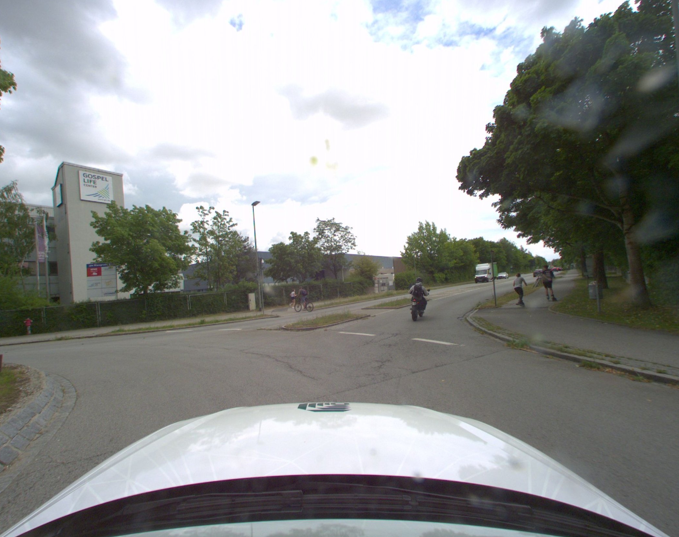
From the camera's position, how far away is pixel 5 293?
1866cm

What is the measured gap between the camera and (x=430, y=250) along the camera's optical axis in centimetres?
5749

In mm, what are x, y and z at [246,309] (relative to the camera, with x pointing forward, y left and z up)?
(27060, 8271, -3529)

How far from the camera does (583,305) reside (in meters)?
13.3

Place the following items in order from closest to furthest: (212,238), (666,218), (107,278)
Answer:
(666,218) < (107,278) < (212,238)

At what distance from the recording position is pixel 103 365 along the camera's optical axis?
748 cm

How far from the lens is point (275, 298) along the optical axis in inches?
1144

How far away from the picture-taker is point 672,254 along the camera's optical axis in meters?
11.3

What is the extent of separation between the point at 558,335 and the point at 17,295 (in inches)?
1123

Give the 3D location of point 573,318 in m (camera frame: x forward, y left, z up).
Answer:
(10.15, -7.19, -1.52)

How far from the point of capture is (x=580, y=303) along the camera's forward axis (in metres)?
14.5

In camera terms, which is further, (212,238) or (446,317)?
(212,238)

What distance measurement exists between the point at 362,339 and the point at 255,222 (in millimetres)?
17665

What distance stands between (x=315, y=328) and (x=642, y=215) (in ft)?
43.6

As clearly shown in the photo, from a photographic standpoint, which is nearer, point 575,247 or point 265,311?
point 575,247

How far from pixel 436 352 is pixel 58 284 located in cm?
4520

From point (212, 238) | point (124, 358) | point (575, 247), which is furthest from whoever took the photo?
point (212, 238)

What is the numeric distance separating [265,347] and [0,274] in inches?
855

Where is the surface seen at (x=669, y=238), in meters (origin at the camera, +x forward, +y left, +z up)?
(11.15, -10.78, 0.96)

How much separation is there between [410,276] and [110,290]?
1514 inches

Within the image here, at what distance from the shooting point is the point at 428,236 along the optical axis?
177ft

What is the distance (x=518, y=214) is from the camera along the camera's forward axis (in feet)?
72.1
